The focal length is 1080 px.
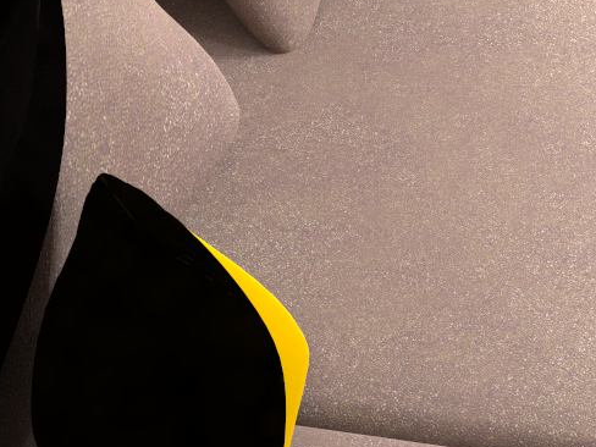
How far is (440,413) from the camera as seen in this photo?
104cm

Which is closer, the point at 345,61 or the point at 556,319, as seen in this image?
the point at 556,319

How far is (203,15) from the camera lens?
1.35 meters

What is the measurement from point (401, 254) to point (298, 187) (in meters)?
0.14

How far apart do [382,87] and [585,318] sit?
0.37 meters

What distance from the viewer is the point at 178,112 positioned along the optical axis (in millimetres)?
1052

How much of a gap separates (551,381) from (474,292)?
12cm

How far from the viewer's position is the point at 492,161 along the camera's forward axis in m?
1.21

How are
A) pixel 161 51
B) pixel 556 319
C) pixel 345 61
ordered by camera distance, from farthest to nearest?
pixel 345 61
pixel 556 319
pixel 161 51

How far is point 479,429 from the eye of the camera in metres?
1.03

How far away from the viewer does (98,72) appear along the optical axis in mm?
902

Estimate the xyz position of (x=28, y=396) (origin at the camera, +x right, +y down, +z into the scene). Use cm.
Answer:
(-23, 15, 92)

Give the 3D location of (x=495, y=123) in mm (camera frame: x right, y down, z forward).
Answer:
(227, -114, 1238)

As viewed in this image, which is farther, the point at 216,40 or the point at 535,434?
the point at 216,40

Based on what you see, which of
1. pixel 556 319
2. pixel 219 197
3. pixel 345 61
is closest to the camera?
pixel 556 319

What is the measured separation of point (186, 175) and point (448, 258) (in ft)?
0.94

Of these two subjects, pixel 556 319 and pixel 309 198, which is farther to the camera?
pixel 309 198

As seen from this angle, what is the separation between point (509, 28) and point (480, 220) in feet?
1.01

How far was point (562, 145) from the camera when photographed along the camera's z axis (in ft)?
4.01

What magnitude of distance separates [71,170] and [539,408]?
1.63 ft

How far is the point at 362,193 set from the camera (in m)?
1.18

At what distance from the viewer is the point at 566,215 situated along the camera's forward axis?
1.17 m

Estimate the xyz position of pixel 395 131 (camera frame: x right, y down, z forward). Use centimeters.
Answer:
(11, -11, 123)
